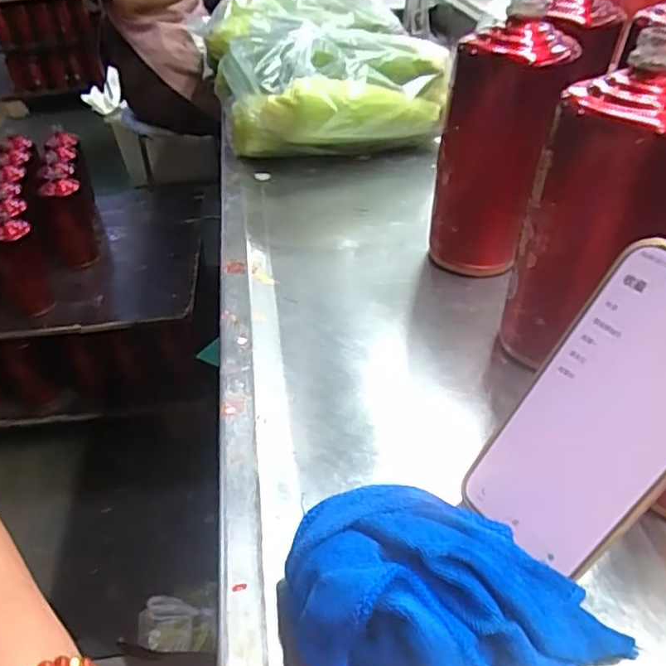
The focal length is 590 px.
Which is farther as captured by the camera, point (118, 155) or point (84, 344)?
point (118, 155)

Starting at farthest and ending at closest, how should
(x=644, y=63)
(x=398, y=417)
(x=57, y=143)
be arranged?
(x=57, y=143) → (x=398, y=417) → (x=644, y=63)

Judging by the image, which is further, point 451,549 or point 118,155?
point 118,155

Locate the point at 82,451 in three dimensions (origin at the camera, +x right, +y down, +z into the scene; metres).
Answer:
(-0.527, 0.249, 1.189)

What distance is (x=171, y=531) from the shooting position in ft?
3.697

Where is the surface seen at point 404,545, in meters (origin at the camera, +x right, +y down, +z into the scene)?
(0.031, 0.095, 0.257)

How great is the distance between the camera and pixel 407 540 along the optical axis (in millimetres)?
255

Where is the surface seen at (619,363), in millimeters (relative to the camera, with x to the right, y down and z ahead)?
(128, 15, 280)

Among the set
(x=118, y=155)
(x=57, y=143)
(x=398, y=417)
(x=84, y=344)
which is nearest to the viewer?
(x=398, y=417)

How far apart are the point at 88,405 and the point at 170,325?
0.904 feet

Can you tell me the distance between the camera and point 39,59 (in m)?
2.294

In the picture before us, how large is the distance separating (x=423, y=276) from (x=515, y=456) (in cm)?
24.2

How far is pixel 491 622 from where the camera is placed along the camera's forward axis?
246 mm

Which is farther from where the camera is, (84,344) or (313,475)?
(84,344)

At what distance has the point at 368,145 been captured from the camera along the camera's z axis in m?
0.716

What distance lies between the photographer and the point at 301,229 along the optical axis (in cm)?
70.7

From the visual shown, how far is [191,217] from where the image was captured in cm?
142.6

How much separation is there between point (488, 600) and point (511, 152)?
1.500ft

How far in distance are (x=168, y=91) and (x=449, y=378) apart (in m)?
1.279

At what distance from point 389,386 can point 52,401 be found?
0.998m

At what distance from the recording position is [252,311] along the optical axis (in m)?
0.474

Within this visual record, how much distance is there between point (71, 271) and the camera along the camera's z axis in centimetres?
120.2

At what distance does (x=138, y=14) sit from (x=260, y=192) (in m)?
0.800
